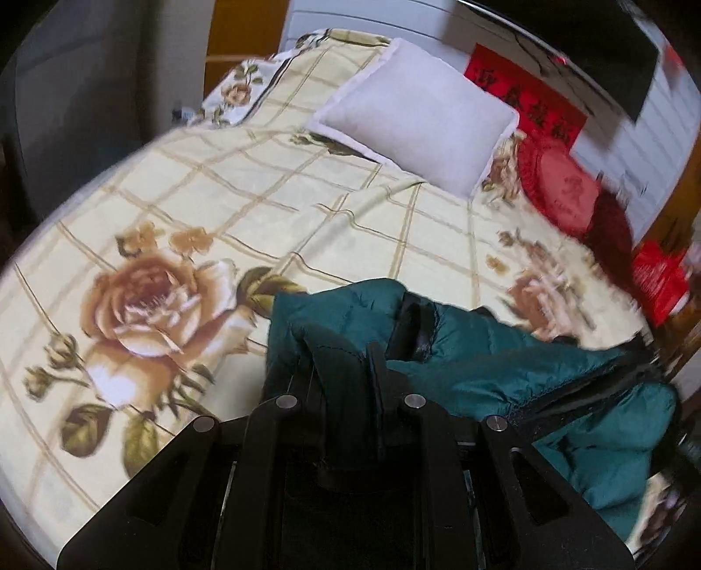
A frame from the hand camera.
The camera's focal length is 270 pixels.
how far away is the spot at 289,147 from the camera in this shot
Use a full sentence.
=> The spot at 289,147 has a depth from the camera of 44.5 cm.
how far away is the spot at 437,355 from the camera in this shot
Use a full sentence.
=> The spot at 437,355 has a depth from the camera of 16.1 cm.
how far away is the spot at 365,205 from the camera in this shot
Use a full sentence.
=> The spot at 365,205 has a depth from the camera of 34.7 cm.
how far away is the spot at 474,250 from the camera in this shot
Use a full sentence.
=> The spot at 474,250 has a depth from the camera of 37.1 cm.
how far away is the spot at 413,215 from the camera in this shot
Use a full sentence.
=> The spot at 413,215 has a depth from the camera of 38.4 cm.
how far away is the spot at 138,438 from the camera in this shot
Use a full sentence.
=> The spot at 138,438 has a depth from the camera of 12.7 cm.
